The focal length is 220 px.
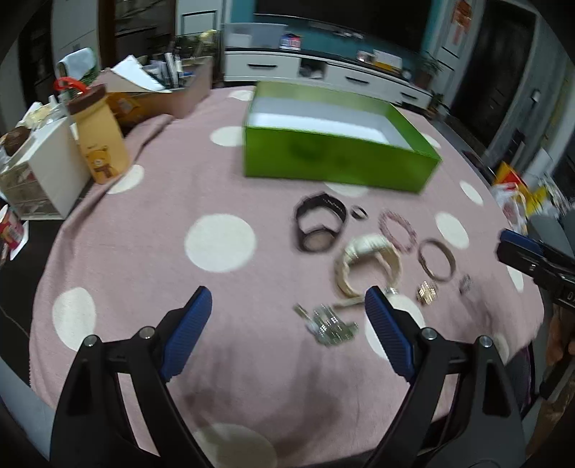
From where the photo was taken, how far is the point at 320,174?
277 millimetres

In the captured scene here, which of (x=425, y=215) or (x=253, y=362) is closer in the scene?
(x=253, y=362)

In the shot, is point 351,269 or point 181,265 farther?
point 351,269

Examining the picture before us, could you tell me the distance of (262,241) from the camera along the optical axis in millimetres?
222

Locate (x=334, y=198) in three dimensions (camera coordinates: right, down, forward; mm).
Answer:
(53, -34, 247)

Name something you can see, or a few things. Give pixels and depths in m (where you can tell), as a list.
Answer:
- pink cloth (151,223): 0.215 m
- yellow bear-print canister (100,143)

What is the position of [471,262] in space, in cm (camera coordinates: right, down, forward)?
(27.2, 5.1, 23.9)

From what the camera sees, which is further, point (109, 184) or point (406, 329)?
point (109, 184)

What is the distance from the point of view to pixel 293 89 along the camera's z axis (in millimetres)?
356

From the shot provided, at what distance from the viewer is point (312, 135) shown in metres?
0.231

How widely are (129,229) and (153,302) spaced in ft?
0.318

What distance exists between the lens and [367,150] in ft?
0.808

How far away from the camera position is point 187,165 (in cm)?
28.0

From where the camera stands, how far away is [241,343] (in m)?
0.159

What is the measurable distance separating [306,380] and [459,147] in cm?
259.5

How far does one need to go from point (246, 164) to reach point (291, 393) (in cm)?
24.6

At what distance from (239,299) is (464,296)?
0.270 metres

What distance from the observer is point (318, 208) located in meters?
0.259
